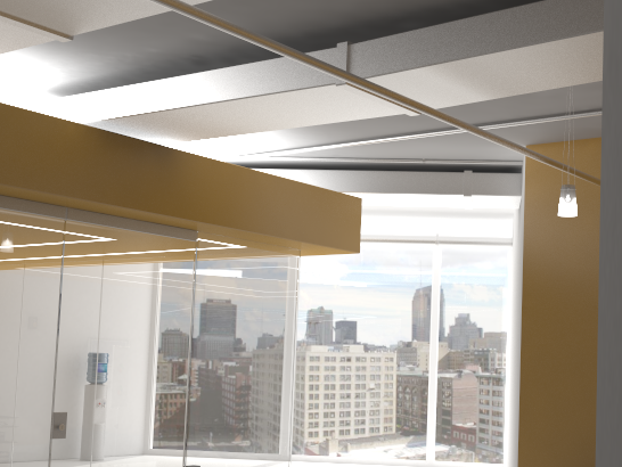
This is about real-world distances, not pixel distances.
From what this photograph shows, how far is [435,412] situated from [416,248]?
3.23 metres

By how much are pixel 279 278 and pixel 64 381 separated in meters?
3.24

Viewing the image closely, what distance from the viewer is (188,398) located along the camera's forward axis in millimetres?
11051

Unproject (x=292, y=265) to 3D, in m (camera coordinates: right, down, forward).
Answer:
(-0.23, 0.40, 12.45)

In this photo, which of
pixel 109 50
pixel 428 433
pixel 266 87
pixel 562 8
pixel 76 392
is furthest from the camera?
pixel 428 433

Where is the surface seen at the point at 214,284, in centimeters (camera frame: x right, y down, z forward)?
(-107, 57, 1143)

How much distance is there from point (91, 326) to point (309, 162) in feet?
13.9

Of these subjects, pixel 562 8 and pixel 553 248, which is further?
pixel 553 248

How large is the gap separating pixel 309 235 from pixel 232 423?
235 cm

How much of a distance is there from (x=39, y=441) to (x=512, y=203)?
681cm

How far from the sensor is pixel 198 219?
10.6 m

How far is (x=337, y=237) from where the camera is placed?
40.6ft

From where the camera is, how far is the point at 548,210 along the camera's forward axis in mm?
11367

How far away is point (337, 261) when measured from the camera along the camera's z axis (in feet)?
65.9

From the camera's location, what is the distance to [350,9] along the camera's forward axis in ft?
25.0

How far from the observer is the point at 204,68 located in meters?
9.38

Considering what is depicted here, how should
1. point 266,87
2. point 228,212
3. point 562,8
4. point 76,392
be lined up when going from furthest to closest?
point 228,212
point 76,392
point 266,87
point 562,8

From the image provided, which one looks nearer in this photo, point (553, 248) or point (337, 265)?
point (553, 248)

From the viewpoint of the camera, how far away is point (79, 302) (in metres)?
10.0

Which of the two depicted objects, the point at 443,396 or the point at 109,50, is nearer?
the point at 109,50

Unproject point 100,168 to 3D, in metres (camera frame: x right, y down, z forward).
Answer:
(-1.95, -0.61, 9.68)

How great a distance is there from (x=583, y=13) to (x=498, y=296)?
13.3m

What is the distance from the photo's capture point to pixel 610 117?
3.31 m
